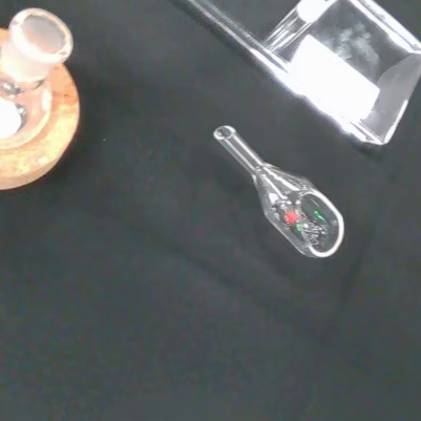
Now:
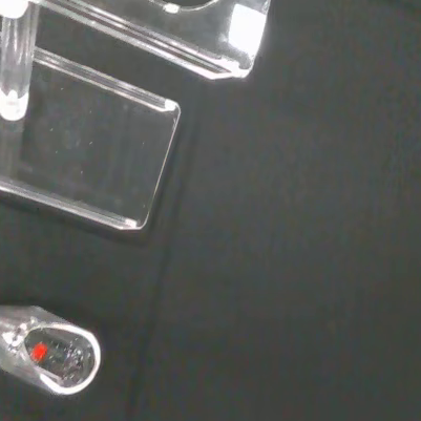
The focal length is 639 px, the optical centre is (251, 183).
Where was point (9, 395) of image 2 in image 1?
[266, 245]
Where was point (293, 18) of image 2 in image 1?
out of view
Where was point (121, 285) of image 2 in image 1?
[358, 187]
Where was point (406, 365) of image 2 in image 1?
out of view
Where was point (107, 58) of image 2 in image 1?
out of view
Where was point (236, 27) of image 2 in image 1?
out of view
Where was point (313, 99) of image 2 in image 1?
out of view
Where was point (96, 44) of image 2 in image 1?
out of view
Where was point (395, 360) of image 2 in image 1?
out of view
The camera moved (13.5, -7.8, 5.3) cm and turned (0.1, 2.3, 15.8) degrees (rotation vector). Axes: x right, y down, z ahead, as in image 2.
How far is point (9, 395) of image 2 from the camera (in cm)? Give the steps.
In image 1: (266, 245)
Lens distortion: small
Without the rotation = (266, 245) rotated by (-0.1, -2.3, -15.8) degrees = (257, 243)
Parallax in x = 257 - 9 = 248 px
Pixels from centre = 257 - 251 = 6 px
Depth = (focal length * move right - pixels from centre * move ahead) / parallax = (639 * 13.5 - 6 * 5.3) / 248 = (8626.5 - 31.8) / 248 = 8594.7 / 248 = 34.7 cm
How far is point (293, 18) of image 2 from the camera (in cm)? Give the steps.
In image 1: out of view, so can't triangulate
Depth ≈ 52.4 cm
